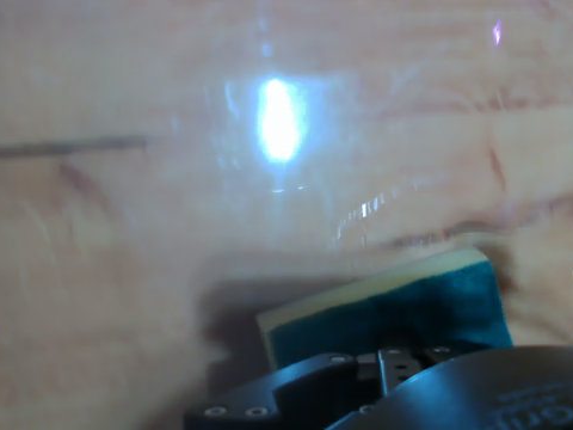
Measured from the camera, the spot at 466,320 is 19.8 centimeters away.
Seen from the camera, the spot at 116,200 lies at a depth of 23.2 centimeters.
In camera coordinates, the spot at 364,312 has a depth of 19.7 centimeters.
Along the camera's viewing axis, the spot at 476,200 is 23.9 centimeters out.
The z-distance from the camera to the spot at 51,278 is 23.1 centimeters.
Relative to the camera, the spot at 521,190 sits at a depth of 24.0 centimeters.
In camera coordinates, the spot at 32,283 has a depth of 23.1 centimeters.
